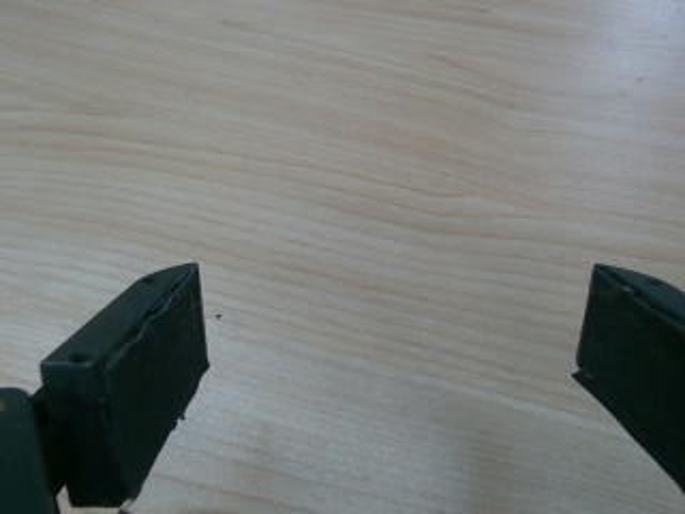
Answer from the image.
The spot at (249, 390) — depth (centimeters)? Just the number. 13.2
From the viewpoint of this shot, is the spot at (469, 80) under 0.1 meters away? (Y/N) N
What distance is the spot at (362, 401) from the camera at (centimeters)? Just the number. 13.0
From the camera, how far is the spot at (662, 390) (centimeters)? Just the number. 7.3
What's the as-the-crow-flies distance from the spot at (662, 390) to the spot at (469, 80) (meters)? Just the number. 0.185
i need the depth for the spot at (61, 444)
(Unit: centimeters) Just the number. 6.3
